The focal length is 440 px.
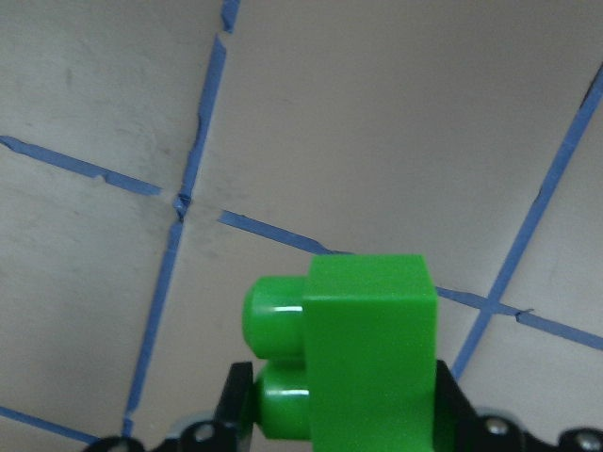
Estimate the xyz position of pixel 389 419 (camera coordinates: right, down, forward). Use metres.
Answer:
(0.026, 0.058, 0.131)

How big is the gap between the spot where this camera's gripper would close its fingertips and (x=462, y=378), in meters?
0.23

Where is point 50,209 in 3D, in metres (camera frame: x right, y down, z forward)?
(-0.186, -0.012, 0.322)

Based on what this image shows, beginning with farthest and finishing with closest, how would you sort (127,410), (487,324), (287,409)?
(127,410) → (487,324) → (287,409)

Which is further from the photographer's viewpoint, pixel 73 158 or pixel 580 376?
pixel 580 376

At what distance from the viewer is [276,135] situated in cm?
29.7

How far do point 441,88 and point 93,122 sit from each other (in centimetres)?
23.4

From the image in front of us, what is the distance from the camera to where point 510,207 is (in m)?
0.30

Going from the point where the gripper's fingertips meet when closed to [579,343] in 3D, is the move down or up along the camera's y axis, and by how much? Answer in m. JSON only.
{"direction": "down", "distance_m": 0.032}

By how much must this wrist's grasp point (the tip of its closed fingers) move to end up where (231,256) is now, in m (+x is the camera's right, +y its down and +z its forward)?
(-0.065, -0.035, 0.165)

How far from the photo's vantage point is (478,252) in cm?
31.5

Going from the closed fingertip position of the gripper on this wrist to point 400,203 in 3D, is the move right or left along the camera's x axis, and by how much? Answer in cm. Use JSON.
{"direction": "right", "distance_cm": 5.6}

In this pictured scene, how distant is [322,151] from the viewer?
29.9 centimetres

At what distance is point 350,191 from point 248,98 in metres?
0.09

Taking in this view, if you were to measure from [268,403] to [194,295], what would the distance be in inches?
8.34

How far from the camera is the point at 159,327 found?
34.8cm

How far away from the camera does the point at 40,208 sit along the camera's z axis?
0.32m

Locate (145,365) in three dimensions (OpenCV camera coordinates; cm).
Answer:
(-13.0, 11.5, 35.9)

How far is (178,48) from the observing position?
28.3 centimetres

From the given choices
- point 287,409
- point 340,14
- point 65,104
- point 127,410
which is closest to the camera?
point 287,409

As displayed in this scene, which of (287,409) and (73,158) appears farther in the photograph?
(73,158)

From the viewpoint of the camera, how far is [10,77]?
29.4 centimetres

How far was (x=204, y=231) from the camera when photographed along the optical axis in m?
0.32

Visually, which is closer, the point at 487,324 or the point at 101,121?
the point at 101,121

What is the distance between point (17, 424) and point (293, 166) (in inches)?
13.41

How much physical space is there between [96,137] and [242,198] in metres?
0.11

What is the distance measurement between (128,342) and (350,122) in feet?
0.80
